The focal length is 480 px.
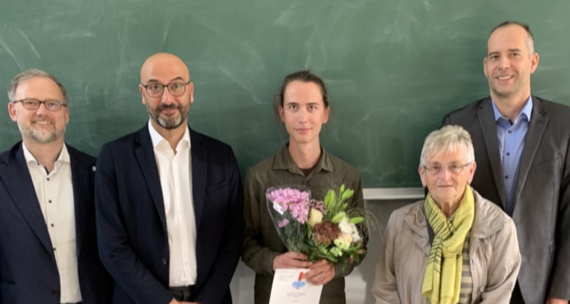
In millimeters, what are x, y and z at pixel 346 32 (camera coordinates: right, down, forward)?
(335, -649, 2595)

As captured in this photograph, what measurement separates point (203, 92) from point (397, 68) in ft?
3.51

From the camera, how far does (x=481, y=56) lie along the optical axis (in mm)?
2597

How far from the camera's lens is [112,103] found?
105 inches

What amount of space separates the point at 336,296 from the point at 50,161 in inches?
58.4

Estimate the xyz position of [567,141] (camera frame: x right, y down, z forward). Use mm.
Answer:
(1336, -52, 2158)

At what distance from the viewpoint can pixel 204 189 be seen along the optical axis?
2212mm

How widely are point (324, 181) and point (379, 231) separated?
68 cm

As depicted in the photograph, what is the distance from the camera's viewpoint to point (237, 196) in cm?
230

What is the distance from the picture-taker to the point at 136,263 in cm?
211

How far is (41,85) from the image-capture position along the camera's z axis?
224 centimetres

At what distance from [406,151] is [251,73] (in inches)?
38.0

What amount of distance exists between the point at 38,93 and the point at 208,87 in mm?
805

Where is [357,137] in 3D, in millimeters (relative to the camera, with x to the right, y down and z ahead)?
(409, -84, 2652)

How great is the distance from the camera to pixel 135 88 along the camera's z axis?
2.67 m

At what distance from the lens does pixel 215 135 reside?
2.68 metres

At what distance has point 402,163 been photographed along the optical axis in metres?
2.65

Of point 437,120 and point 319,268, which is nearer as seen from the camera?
point 319,268

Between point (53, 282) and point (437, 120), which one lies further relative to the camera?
point (437, 120)

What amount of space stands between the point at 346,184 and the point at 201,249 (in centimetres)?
74

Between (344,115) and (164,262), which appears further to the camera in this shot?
(344,115)
